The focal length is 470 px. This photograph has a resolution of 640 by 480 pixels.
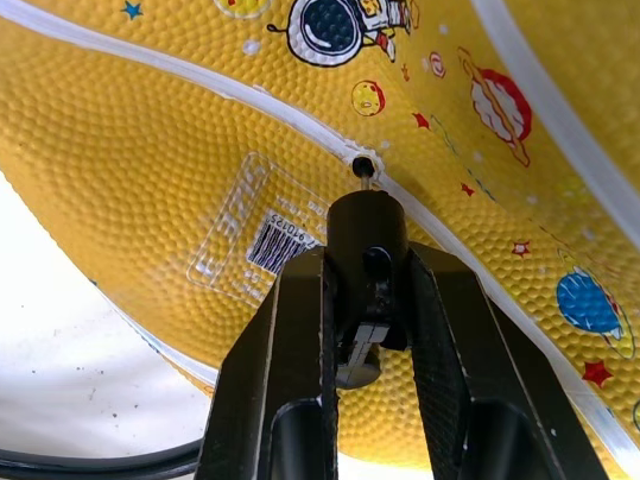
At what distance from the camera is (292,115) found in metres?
0.107

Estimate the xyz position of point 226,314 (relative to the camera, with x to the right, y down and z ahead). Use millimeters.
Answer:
(-21, 17, 107)

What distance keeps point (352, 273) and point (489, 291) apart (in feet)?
0.110

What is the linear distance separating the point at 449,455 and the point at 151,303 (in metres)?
0.069

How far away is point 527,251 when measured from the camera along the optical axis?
0.098 metres

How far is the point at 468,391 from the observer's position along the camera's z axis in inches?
2.40

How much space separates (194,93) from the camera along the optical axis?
103 millimetres

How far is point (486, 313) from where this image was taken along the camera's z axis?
2.81 inches

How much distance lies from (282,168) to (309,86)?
20mm

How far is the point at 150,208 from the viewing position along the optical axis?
10.0 centimetres

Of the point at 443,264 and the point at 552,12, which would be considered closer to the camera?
the point at 552,12

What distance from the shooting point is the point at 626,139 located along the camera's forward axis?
2.46 inches

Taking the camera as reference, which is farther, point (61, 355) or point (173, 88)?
point (61, 355)

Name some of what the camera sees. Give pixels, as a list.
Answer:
- black cable [57, 461]

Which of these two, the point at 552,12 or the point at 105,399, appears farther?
the point at 105,399

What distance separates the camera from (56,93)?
9.2cm

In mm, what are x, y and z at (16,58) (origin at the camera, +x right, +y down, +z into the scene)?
(-59, -35, 89)

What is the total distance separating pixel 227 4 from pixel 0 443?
0.567ft
